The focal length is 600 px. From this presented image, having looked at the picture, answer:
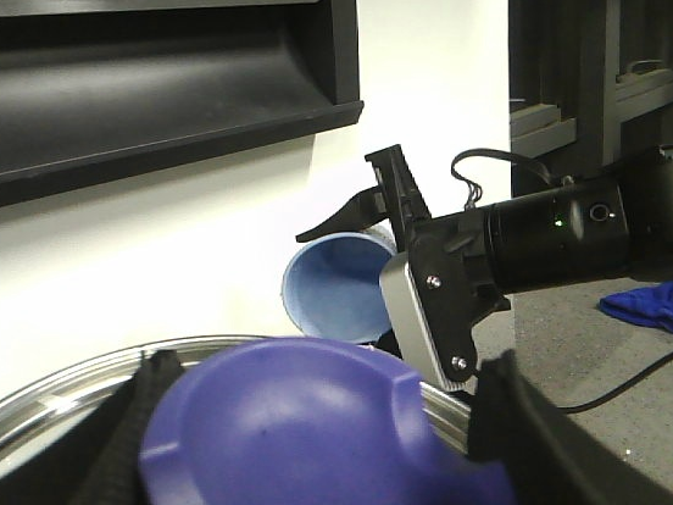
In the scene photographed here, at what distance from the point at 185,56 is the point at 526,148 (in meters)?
1.192

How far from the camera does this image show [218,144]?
1.592 ft

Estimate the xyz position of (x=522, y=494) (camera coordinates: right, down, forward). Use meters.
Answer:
(0.026, 0.033, 0.085)

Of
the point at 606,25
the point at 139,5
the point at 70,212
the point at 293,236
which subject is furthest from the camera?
the point at 606,25

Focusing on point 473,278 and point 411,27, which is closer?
point 473,278

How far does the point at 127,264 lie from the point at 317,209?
0.221 meters

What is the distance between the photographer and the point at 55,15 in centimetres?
42.3

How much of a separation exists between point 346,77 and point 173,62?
164 mm

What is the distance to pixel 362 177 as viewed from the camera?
2.301 feet

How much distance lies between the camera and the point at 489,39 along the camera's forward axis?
2.662 ft

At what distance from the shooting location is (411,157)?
0.753 meters

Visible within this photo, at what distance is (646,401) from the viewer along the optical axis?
61.7 centimetres

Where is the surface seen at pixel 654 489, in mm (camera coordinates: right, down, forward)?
(36, 27, 71)

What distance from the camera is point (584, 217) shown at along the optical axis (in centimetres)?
32.4

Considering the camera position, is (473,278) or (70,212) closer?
(473,278)

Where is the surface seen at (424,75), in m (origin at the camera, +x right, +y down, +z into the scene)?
(0.111, -0.222, 0.740)

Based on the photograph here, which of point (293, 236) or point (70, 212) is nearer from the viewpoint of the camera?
point (70, 212)

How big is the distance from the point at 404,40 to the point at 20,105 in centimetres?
44.5

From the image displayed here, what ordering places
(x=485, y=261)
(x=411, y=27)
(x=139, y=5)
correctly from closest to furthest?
(x=485, y=261) → (x=139, y=5) → (x=411, y=27)

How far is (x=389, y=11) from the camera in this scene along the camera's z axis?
678mm

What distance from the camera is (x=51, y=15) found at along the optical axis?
42.1 centimetres

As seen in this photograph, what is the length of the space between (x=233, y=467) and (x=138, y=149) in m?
0.388

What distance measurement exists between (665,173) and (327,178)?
0.408 metres
